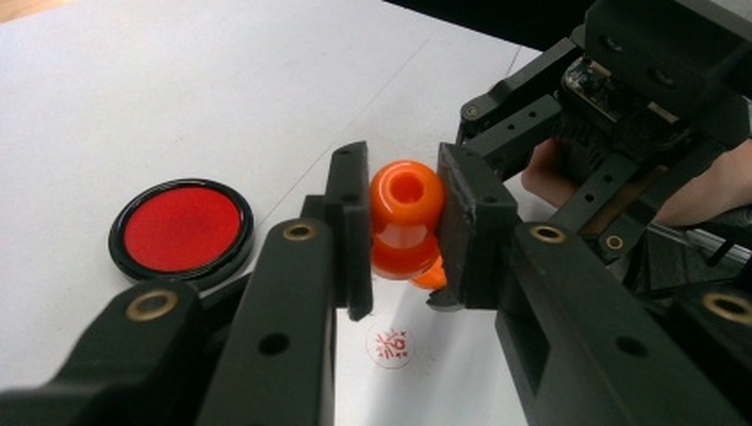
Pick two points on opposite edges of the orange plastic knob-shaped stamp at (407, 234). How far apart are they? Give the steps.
Real size ≈ 3.1 cm
Opposite edges: (407, 160), (407, 277)
Size in pixels = 277 - 160 = 117 px
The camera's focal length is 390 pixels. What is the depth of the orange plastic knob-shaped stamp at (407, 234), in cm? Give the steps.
Distance = focal length * real size / size in pixels = 390 * 3.1 / 117 = 10.3 cm
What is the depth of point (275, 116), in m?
0.288
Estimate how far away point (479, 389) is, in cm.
17.9
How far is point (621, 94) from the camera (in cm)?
14.2
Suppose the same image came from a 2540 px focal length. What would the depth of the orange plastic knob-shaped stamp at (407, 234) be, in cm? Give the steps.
Distance = focal length * real size / size in pixels = 2540 * 3.1 / 117 = 67.3 cm
